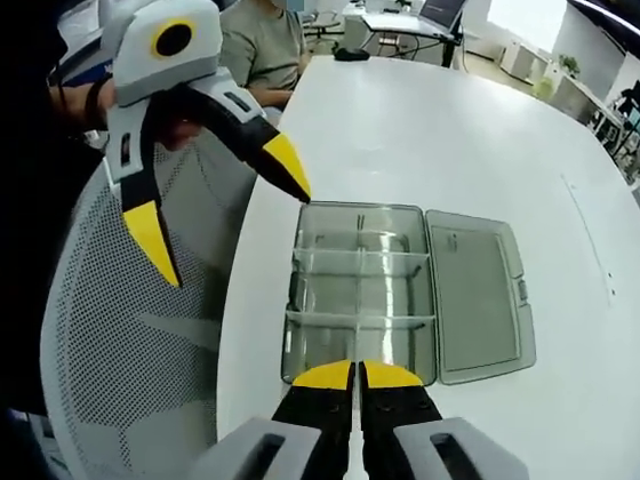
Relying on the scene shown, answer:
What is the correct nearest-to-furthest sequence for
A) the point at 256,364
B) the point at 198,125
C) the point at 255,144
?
the point at 255,144
the point at 198,125
the point at 256,364

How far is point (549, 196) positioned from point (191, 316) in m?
0.566

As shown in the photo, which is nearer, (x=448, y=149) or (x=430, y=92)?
(x=448, y=149)

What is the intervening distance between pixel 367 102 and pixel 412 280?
0.359m

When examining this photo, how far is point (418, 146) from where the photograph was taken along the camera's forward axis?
332 millimetres

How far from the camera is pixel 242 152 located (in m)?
0.154

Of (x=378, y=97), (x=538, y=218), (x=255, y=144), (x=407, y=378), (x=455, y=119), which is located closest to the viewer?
(x=407, y=378)

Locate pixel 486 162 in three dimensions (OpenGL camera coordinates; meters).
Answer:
(0.266, 0.132, -0.312)

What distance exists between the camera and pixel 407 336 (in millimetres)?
202

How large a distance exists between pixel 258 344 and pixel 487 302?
228mm

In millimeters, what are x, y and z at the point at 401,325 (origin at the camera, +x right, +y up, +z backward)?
(69, -73, -190)

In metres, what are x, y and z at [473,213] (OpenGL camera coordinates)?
(0.196, 0.038, -0.265)

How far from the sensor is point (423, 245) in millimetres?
212

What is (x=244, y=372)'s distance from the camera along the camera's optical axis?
0.198 m

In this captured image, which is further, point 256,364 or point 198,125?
point 256,364

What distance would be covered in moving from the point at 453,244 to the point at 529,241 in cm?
15.0

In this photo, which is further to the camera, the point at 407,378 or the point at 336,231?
the point at 336,231

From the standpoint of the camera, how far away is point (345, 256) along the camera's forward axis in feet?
0.661

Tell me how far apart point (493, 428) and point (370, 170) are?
346 millimetres

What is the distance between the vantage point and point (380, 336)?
8.06 inches

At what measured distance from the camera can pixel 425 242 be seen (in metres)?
0.209

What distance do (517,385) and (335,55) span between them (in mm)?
817

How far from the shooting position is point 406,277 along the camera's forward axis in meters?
0.230
